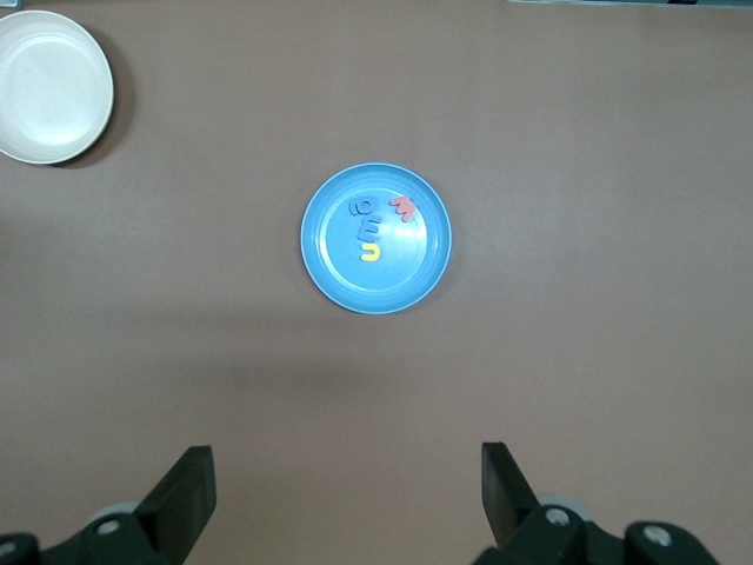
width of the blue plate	7.7 inches
